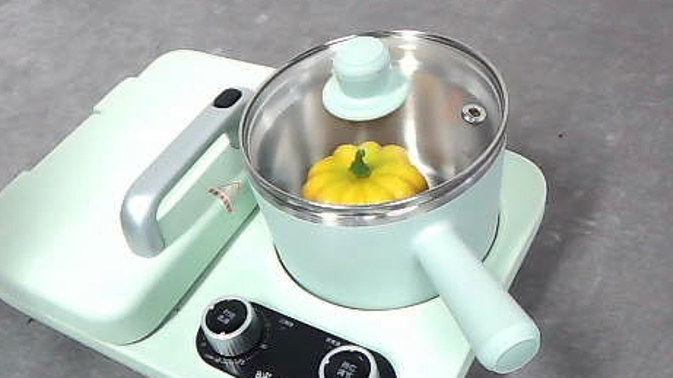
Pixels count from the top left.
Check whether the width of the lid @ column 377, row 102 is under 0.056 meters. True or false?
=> false
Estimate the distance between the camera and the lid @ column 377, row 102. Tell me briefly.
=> About 0.350 meters from the camera.
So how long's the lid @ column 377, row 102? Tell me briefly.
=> It's 0.146 meters long.
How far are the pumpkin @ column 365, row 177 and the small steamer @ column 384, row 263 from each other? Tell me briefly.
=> approx 0.060 meters
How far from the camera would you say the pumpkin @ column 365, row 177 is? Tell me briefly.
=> It's about 0.395 meters away.
